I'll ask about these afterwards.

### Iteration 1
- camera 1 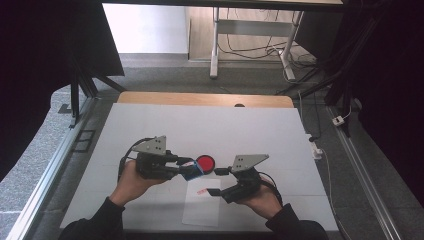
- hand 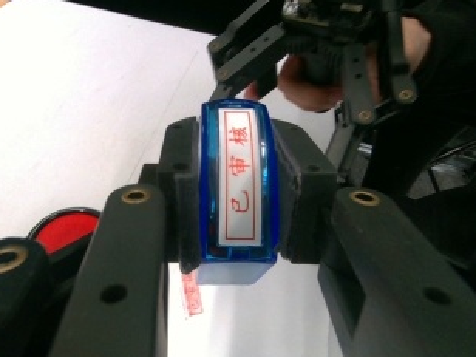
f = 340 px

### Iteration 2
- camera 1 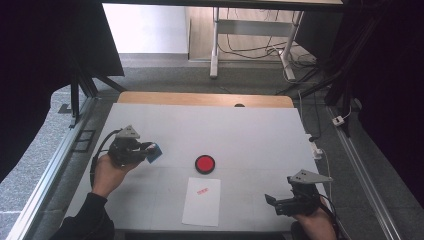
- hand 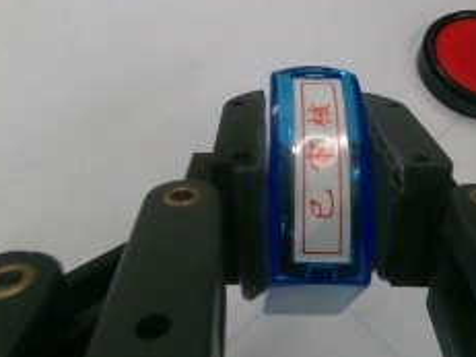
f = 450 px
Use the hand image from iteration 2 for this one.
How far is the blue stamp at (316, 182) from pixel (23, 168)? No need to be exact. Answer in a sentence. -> Pixel (23, 168) lies at a distance from the blue stamp at (316, 182) of about 7 inches.
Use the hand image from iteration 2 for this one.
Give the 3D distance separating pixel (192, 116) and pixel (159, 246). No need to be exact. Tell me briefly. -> distance from pixel (192, 116) to pixel (159, 246) is roughly 7 inches
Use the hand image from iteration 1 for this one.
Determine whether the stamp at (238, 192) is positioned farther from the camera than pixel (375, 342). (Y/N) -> Y.
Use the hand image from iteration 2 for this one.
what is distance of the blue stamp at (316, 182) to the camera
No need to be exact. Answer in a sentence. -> The range from the camera to the blue stamp at (316, 182) is 3 inches.
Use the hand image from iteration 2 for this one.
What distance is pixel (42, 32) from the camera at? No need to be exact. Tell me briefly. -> Pixel (42, 32) is at a depth of 10 inches.
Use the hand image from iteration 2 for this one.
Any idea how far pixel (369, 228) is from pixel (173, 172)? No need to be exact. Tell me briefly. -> Pixel (369, 228) and pixel (173, 172) are 5 inches apart.
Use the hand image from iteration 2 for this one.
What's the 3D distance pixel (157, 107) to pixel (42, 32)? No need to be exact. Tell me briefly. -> From pixel (157, 107) to pixel (42, 32) it is 3 inches.
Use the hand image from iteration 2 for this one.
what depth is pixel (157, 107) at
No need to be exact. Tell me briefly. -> In camera coordinates, pixel (157, 107) has a depth of 9 inches.
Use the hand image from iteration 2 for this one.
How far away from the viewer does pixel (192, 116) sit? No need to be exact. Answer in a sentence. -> As far as I can tell, pixel (192, 116) is 9 inches from the camera.
